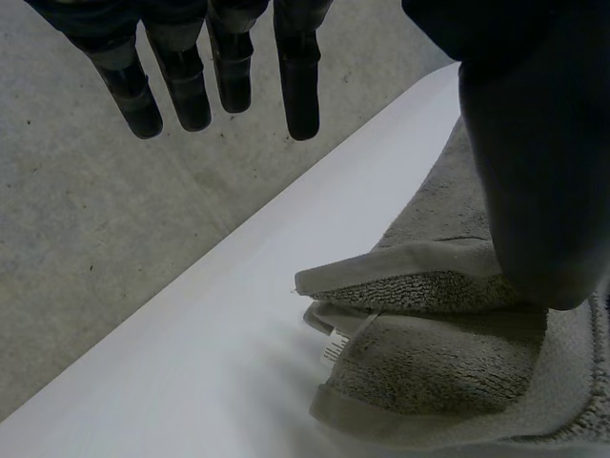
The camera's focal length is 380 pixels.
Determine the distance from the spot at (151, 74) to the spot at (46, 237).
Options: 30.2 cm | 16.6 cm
30.2 cm
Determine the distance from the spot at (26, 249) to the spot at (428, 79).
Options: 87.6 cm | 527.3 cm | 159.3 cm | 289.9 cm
87.6 cm
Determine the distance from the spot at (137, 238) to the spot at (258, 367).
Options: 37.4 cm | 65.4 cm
37.4 cm
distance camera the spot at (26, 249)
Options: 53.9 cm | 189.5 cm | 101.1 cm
53.9 cm
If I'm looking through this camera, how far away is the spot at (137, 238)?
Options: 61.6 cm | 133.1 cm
61.6 cm
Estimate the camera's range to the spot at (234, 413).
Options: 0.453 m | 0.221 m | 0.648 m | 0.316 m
0.316 m
